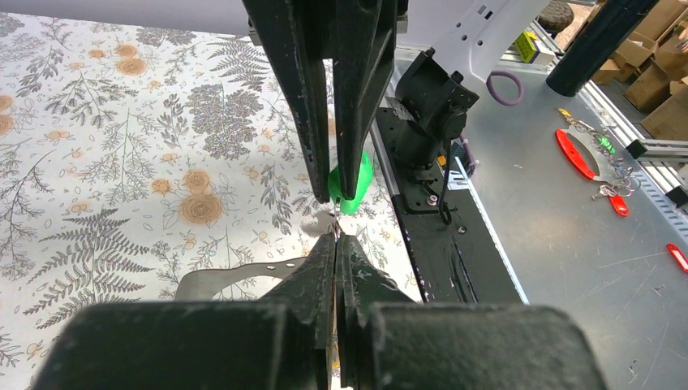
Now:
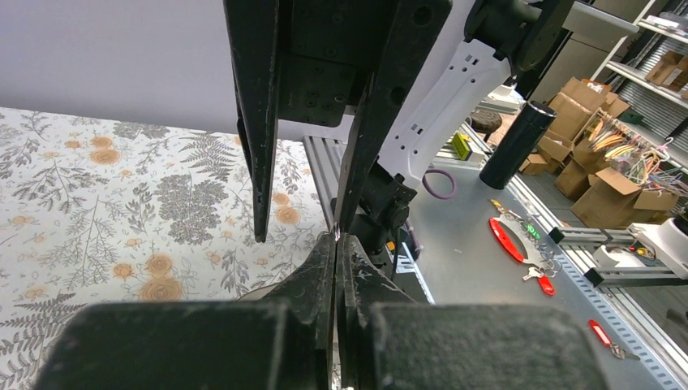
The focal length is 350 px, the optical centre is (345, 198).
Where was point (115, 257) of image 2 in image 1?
[152, 173]
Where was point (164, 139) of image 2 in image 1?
[191, 45]
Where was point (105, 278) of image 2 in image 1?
[145, 194]
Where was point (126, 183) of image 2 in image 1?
[156, 94]
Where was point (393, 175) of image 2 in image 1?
[450, 74]
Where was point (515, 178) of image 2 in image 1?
[590, 83]
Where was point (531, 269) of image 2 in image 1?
[603, 187]
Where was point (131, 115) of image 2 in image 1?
[153, 20]
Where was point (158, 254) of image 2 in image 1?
[195, 170]
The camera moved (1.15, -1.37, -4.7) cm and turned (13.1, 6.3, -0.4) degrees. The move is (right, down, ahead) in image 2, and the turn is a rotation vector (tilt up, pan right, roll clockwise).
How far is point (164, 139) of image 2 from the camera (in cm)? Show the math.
In image 1: (191, 45)
Lens distortion: small
Without the rotation = (191, 45) rotated by (-13.1, -6.3, 0.4) degrees = (156, 126)
Shift in y = 126 - 139 = -13 px
Pixels from centre = 126 - 198 = -72 px
Depth = (focal length * move down - pixels from centre * move ahead) / shift = (350 * (-1.37) - (-72) * (-4.7)) / (-13) = (-479.5 - 338.4) / (-13) = -817.9 / (-13) = 62.9 cm
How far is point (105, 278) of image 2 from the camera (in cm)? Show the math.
In image 1: (145, 194)
Lens distortion: small
Without the rotation = (145, 194) rotated by (-13.1, -6.3, 0.4) degrees = (84, 276)
Shift in x = 84 - 105 = -21 px
Pixels from centre = 84 - 345 = -261 px
Depth = (focal length * move right - pixels from centre * move ahead) / shift = (350 * 1.15 - (-261) * (-4.7)) / (-21) = (402.5 - 1226.7) / (-21) = -824.2 / (-21) = 39.2 cm
